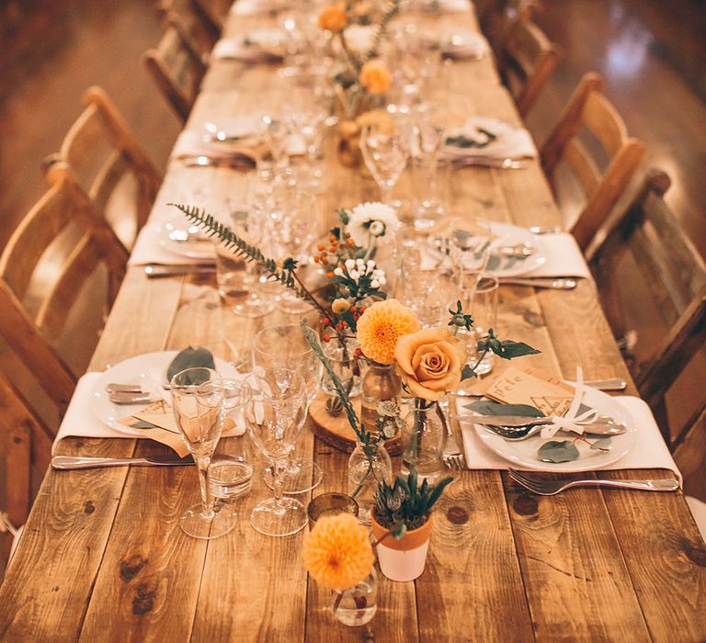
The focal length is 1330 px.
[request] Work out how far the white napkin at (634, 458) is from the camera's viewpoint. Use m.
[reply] 1.63 m
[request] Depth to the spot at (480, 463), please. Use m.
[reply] 1.62 m
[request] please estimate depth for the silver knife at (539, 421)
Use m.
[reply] 1.65 m
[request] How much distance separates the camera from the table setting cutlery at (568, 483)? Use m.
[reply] 1.59 m
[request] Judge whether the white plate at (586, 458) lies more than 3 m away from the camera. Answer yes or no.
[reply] no
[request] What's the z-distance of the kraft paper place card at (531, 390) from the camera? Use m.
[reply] 1.71 m
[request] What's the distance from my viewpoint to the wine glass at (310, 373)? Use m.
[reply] 1.60 m
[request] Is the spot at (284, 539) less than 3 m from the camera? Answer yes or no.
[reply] yes
